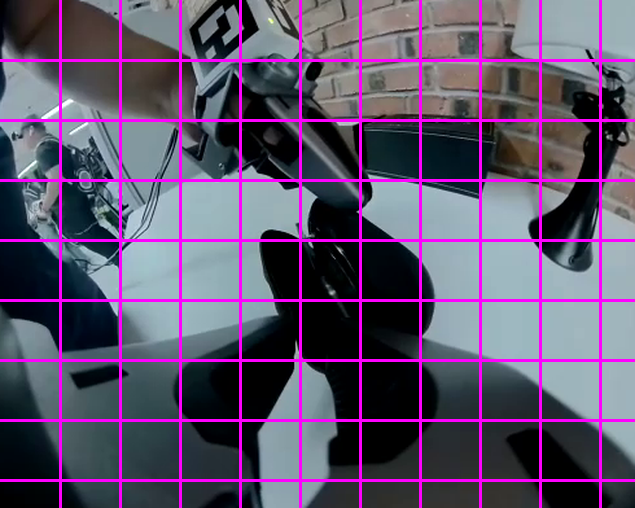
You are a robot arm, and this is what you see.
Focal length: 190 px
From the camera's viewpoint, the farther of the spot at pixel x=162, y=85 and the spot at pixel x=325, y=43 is the spot at pixel x=325, y=43.
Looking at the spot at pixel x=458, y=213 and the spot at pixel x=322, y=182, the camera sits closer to the spot at pixel x=322, y=182.
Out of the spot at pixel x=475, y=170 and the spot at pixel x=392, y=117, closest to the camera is the spot at pixel x=475, y=170.
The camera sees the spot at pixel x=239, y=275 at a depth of 23.9 centimetres.
